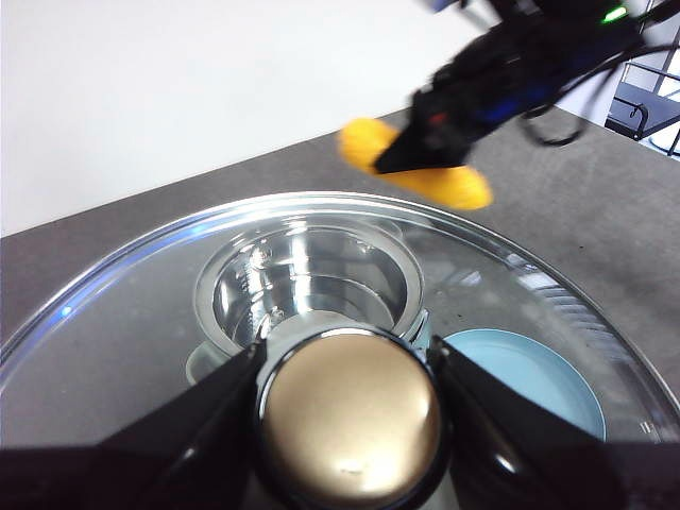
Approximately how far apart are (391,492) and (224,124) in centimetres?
86.4

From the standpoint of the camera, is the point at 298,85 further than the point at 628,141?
No

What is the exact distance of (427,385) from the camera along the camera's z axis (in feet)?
0.340

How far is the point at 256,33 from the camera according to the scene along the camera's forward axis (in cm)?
81.0

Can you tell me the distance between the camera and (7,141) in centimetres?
69.1

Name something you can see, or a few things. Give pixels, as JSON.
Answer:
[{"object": "glass lid", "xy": [129, 320]}]

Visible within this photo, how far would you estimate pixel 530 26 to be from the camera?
13.16 inches

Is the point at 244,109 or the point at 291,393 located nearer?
the point at 291,393

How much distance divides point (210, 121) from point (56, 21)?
0.267 meters

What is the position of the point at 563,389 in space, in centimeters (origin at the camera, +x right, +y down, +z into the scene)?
(24.1, 15.0, 54.1)

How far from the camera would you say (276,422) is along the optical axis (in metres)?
0.096

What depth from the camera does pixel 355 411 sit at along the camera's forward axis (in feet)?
0.316

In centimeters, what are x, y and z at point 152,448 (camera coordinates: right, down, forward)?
(-3.1, 3.1, 7.7)

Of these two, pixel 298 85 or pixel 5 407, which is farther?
pixel 298 85

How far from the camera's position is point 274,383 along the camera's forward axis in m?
0.101

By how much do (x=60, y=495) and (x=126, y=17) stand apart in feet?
2.589

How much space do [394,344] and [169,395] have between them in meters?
0.128

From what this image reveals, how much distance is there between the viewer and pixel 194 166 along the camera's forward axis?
2.909 feet
